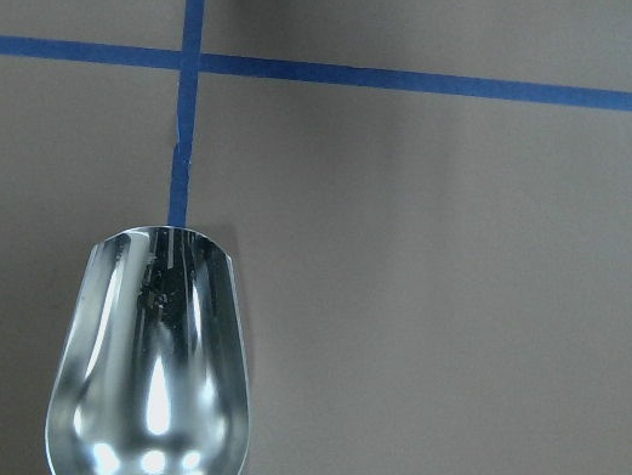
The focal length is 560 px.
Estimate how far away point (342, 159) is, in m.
0.303
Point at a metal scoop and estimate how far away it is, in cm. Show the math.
Location: (148, 422)
Opposite edges: (55, 383), (246, 383)
Apparent size = 246 - 55 = 191 px
Real size ≈ 9.5 cm
Distance from the camera = focal length * real size / apparent size = 560 * 9.5 / 191 = 27.9 cm
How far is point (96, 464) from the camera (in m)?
0.272
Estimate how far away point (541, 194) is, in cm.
30.6
